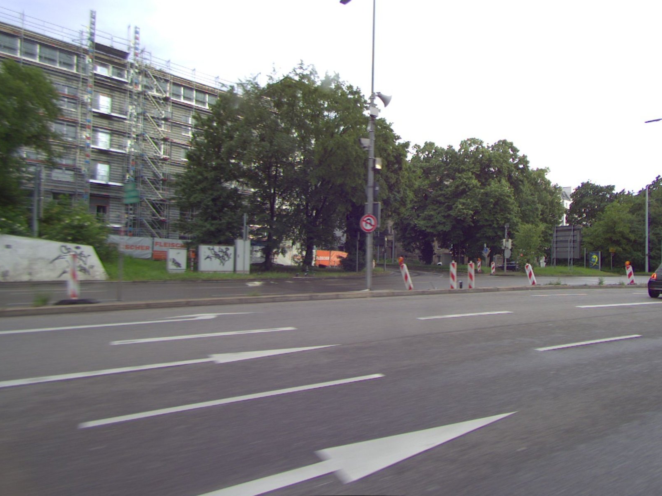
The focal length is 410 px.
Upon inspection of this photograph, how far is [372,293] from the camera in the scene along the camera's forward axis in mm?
13311

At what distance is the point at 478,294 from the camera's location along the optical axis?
13.6 meters

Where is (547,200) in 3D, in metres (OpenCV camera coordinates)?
(37.16, -7.85, 67.54)

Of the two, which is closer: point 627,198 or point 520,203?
point 520,203

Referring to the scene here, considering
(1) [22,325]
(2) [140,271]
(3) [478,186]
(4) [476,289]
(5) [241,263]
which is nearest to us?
(1) [22,325]

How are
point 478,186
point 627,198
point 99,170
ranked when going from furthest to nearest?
point 627,198 → point 478,186 → point 99,170

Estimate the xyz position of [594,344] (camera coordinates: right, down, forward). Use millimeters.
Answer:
(4356, 1528, 6445)

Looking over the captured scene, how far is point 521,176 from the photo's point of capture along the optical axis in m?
53.9

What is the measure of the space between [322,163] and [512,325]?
21155 millimetres

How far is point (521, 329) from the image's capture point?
7576 mm

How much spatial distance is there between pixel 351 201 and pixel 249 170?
838 centimetres

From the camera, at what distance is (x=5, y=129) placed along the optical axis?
21.8m

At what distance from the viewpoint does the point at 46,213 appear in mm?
23494

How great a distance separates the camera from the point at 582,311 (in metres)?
9.80

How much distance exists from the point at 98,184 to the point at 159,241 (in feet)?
31.5

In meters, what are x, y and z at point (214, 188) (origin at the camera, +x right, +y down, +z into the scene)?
(-7.88, -3.91, 28.56)

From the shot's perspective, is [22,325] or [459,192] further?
[459,192]

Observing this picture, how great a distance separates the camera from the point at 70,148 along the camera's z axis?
128 ft

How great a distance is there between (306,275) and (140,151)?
24449 mm

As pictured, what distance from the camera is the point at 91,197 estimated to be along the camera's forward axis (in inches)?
1586

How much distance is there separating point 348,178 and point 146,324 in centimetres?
1993

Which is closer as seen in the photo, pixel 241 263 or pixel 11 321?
pixel 11 321

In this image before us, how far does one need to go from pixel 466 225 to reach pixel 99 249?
142ft
